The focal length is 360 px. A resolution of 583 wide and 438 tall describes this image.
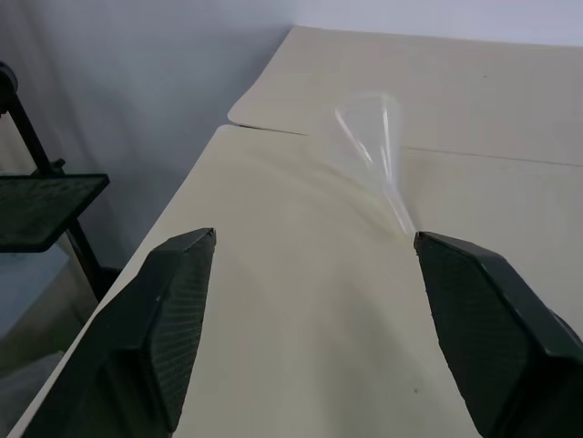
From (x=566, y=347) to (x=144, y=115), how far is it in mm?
854

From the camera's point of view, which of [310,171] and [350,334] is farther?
[310,171]

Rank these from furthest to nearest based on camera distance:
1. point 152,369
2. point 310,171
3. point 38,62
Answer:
point 38,62 → point 310,171 → point 152,369

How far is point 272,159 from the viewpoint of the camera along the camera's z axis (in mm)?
287

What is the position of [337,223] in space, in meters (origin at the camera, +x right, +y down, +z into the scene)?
(0.030, 0.002, 0.228)

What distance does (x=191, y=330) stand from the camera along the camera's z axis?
7.8cm

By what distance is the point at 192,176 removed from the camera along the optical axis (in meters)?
0.275

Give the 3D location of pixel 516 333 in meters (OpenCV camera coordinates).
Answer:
(0.039, 0.020, 0.061)

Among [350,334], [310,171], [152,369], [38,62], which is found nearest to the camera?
[152,369]

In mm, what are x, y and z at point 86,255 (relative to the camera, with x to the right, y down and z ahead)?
(-470, 83, 819)

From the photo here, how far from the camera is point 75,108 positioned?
80.4cm

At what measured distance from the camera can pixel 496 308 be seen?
0.066m

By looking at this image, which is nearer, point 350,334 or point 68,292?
point 350,334

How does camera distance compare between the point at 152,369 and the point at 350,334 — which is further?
the point at 350,334

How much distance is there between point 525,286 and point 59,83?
96.8 cm

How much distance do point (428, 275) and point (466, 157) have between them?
0.752 ft

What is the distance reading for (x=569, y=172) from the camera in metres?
0.280

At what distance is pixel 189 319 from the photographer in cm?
7.6

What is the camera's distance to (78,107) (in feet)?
2.634

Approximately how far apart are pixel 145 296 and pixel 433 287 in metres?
0.068

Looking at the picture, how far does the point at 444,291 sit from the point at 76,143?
94.4 centimetres

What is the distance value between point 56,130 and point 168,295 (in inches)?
37.43

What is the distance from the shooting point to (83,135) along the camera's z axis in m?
0.825
